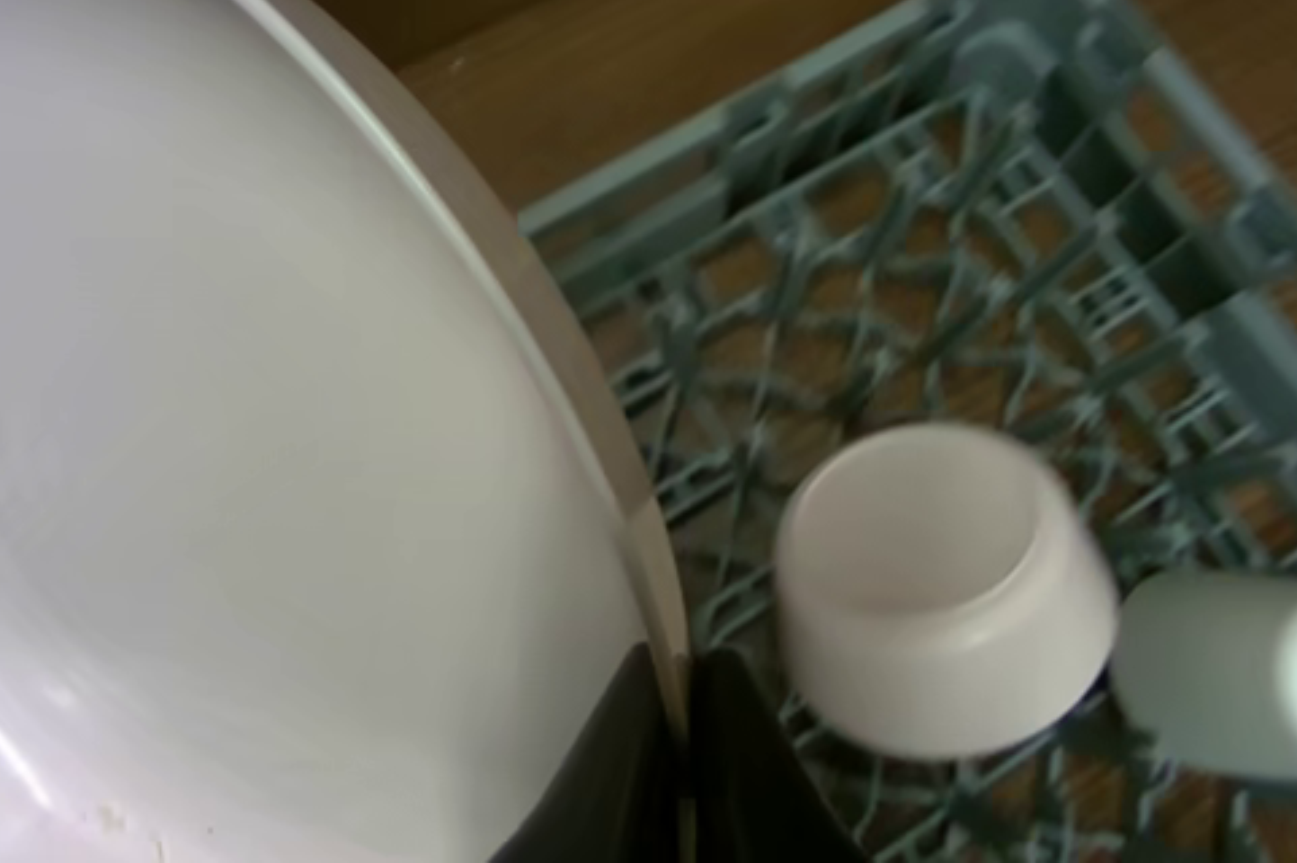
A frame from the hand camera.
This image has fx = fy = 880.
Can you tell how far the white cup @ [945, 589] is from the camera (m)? 0.267 m, roughly.
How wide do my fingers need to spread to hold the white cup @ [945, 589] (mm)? That'd be about 108 mm.
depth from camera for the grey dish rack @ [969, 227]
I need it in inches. The camera is 16.0 in from the grey dish rack @ [969, 227].
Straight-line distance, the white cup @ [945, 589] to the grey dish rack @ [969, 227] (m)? My estimate is 0.200 m.
